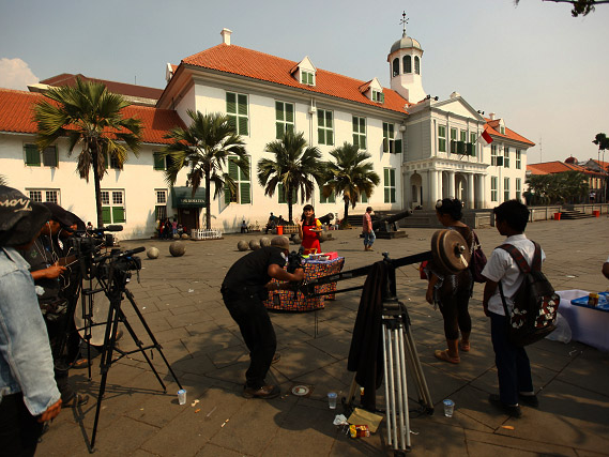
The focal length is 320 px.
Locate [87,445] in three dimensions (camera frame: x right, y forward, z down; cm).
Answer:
(-169, 244, 169)

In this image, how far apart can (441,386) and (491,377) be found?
23.8 inches

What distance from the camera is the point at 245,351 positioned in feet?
13.4

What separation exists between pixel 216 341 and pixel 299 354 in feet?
4.02

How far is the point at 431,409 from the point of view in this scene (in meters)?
2.64

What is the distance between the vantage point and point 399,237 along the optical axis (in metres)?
17.7

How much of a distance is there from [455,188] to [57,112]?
3735 centimetres

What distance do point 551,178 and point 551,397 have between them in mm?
59098

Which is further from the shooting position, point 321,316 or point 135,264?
point 321,316

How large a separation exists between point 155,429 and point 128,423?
29 centimetres

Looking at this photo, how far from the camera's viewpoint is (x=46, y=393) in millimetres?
1543

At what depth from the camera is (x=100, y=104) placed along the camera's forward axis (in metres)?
13.6

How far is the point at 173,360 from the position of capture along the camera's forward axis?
385cm

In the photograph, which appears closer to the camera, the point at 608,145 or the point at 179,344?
the point at 179,344

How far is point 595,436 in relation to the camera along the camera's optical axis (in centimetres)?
245

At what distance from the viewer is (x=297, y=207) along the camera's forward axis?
25.8 metres

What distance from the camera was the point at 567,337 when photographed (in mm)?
4073

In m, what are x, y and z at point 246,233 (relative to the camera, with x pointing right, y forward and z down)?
(-4.08, 22.29, 0.38)

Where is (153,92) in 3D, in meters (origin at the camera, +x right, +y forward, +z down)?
(-20.28, 42.33, -18.23)

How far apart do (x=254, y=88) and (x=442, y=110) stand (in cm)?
1991

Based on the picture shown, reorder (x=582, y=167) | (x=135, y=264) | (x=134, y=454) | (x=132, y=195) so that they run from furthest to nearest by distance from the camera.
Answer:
(x=582, y=167) > (x=132, y=195) > (x=135, y=264) > (x=134, y=454)

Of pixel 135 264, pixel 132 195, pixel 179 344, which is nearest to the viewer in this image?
pixel 135 264

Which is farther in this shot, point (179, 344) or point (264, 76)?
point (264, 76)
